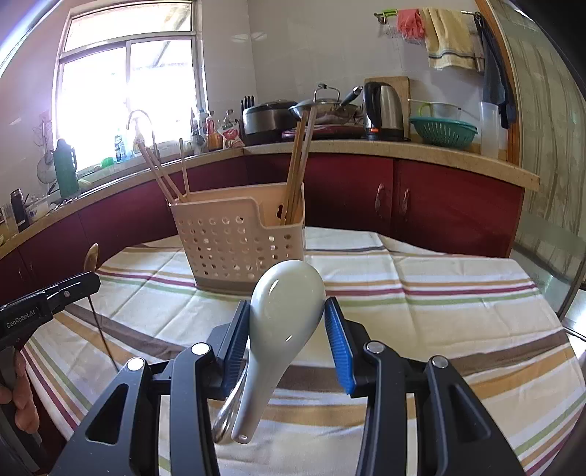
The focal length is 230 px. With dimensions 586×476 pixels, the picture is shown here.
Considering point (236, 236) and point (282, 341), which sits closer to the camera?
point (282, 341)

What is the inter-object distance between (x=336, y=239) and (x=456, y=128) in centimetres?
63.1

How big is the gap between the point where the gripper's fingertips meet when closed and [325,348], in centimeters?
13.0

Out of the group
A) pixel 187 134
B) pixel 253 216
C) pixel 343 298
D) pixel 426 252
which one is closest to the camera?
pixel 253 216

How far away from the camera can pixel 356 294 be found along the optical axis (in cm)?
30.2

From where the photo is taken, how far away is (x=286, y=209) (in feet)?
0.990

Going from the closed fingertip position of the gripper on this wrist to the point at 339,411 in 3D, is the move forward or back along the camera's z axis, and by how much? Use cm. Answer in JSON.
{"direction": "forward", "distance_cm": 3.2}

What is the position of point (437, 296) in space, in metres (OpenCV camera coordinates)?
(0.221, 0.067, 0.269)

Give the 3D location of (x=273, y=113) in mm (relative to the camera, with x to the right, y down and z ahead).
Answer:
(-66, -688, 975)

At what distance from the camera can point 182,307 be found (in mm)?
307

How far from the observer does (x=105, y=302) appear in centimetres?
31.9

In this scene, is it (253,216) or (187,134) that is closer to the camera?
(253,216)

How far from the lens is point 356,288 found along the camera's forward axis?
0.312 m

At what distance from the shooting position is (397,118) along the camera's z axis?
61.8cm

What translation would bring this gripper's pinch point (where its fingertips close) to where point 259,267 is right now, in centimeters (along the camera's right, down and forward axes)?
(-3.7, -1.4, 17.3)

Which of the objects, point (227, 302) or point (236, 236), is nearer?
point (236, 236)

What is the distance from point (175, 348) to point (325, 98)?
1.002m

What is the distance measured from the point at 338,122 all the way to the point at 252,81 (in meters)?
1.111

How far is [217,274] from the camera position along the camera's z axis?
0.325 meters

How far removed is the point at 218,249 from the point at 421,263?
0.335m

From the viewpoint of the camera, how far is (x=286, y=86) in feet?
4.181

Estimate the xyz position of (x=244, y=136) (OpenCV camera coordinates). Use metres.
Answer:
(-0.242, -0.656, 1.158)

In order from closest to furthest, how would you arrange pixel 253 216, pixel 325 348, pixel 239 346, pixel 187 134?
pixel 239 346
pixel 325 348
pixel 253 216
pixel 187 134

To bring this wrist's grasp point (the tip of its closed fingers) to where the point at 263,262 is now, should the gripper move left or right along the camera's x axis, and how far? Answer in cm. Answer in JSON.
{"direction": "left", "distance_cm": 3.1}

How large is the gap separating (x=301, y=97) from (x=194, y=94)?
0.797 metres

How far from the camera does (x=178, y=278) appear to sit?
377 mm

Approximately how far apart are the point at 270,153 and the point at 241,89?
103.4cm
